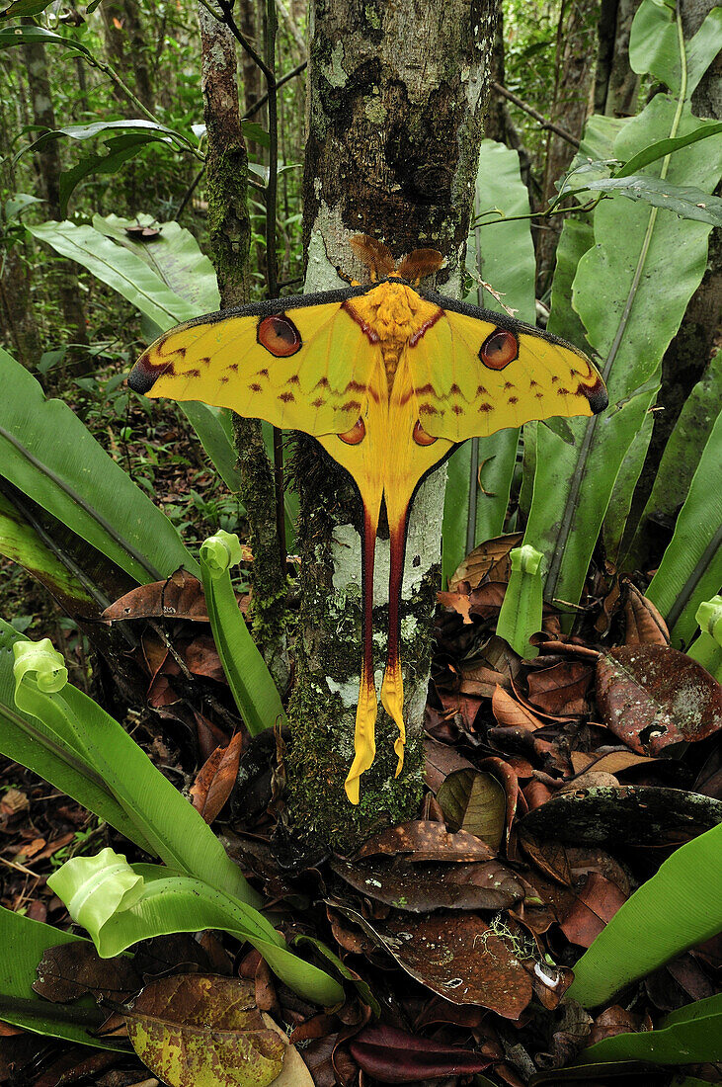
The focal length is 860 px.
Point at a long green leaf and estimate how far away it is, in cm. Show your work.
Position in the image: (629, 347)
Edges: (555, 595), (685, 108)
Apparent size = sqrt((685 - 555)**2 + (595 - 108)**2) = 504 px
Physical size ~ 30.9 cm
Depth = focal length * physical size / apparent size = 860 * 30.9 / 504 = 52.7 cm
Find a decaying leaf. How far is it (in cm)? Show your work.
Position in the image: (434, 883)
Edges: (331, 867), (522, 890)
Apparent size = sqrt((522 - 331)**2 + (890 - 867)**2) = 192 px
Physical size ~ 8.0 cm
Depth = focal length * physical size / apparent size = 860 * 8.0 / 192 = 35.8 cm
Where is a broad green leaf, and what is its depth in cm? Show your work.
Position in the image: (517, 292)
Edges: (448, 576), (507, 149)
Apparent size = sqrt((507 - 448)**2 + (576 - 149)**2) = 431 px
Physical size ~ 28.3 cm
Depth = focal length * physical size / apparent size = 860 * 28.3 / 431 = 56.5 cm
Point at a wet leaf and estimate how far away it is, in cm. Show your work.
Position in the image: (454, 959)
Edges: (335, 904), (529, 993)
Apparent size = sqrt((529 - 335)**2 + (993 - 904)**2) = 213 px
Physical size ~ 8.4 cm
Depth = focal length * physical size / apparent size = 860 * 8.4 / 213 = 33.9 cm
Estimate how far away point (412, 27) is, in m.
0.280
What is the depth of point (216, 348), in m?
0.282
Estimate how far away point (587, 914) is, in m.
0.367
